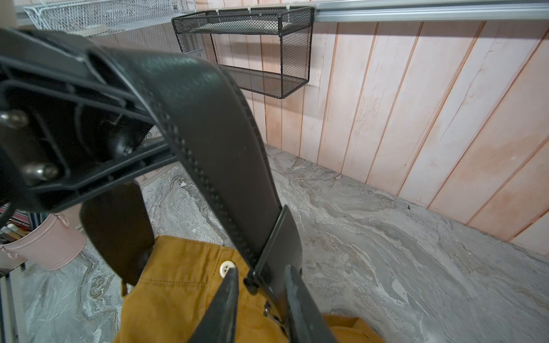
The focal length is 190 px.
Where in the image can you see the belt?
(213, 133)

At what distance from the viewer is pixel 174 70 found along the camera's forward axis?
0.072 meters

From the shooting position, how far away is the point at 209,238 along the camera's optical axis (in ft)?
1.543

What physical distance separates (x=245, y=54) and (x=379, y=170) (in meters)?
0.487

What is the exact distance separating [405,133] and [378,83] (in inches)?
4.67

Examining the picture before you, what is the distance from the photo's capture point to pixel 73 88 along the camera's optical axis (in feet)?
0.225

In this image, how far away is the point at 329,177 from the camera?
56.6cm

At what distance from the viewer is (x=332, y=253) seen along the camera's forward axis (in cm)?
40.8

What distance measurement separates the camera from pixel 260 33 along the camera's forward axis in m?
0.350

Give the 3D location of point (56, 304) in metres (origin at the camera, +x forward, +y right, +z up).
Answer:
(0.396, -0.427, -0.263)

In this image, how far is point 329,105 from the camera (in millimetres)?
497

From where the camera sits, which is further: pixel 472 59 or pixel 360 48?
pixel 360 48

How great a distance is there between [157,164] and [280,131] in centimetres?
58.6

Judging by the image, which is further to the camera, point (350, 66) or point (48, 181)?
point (350, 66)

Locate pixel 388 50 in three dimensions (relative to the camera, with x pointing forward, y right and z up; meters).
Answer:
(0.367, 0.240, 0.212)

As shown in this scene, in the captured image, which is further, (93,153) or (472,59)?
(472,59)

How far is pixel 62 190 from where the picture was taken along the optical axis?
0.088m

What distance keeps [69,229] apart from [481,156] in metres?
0.891
